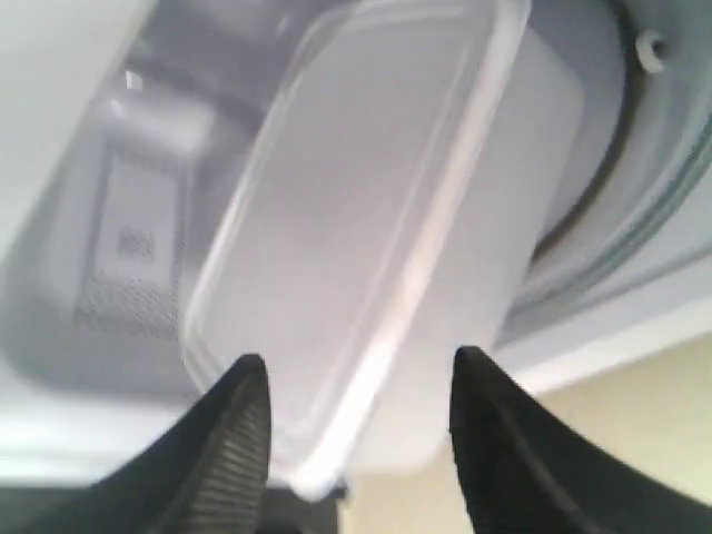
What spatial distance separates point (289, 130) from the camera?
0.218 meters

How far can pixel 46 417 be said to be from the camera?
0.699 feet

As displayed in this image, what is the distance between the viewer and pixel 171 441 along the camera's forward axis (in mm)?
81

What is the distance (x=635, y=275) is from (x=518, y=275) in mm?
41

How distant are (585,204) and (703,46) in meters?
0.062

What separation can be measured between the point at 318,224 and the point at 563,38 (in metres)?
0.123

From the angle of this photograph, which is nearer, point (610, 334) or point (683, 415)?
point (610, 334)

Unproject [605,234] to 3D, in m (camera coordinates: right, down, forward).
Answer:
(0.087, -0.004, 0.191)

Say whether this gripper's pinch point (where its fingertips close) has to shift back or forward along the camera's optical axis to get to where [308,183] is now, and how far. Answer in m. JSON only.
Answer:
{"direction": "forward", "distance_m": 0.079}

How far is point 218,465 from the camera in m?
0.090

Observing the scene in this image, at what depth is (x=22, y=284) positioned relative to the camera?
24.6 centimetres

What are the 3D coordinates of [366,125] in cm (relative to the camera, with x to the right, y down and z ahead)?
(0.4, -4.1, 18.7)

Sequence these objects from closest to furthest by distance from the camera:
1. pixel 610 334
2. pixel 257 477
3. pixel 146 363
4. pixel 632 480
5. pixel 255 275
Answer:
pixel 632 480 < pixel 257 477 < pixel 610 334 < pixel 255 275 < pixel 146 363

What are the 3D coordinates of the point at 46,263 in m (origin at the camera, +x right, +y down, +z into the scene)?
(-0.146, 0.009, 0.262)

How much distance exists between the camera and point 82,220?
28.8cm

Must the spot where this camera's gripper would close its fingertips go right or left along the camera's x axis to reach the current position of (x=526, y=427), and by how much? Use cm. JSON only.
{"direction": "right", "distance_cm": 2.7}

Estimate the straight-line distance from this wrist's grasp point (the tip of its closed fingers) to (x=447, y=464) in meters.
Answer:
0.177

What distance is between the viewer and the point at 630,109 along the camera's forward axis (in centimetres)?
19.9

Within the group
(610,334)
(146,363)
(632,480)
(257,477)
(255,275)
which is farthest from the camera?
(146,363)

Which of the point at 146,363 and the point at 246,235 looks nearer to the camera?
the point at 246,235

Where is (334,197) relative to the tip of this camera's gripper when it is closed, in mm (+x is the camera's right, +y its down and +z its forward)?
(-6, -48, 68)

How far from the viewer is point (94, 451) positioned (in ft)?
0.727

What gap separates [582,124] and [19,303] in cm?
24.3

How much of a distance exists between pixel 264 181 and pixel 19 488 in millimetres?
148

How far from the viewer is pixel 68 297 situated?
0.259 meters
